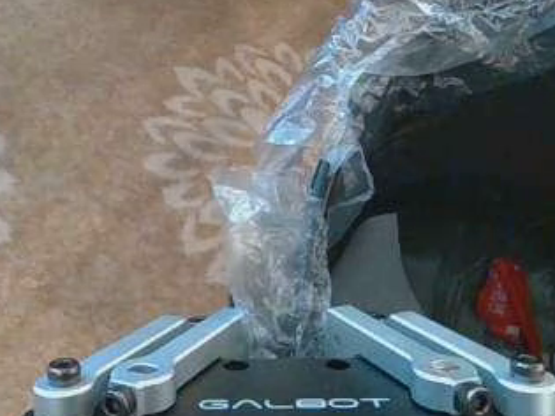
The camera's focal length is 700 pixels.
> So how far away from us is the surface at (221, 94) in this picture (mm)? A rough figure will do.
795 mm
> What depth does the camera see the surface at (217, 73) at (mm)? A rough figure will do.
814 mm
> The surface at (222, 101) is how far from the camera (mm)? A rough figure will do.
788 mm
> Along the viewing direction, how far away is the surface at (60, 214) (mm)? A rough figure will do.
628 mm
> At what distance from the camera does the surface at (215, 55) appear (mm)? A rough figure will do.
834 mm
> In three-dimensional space, how far apart are the surface at (217, 73) and the surface at (83, 36) (mm)? A rough figure will do.
161 mm
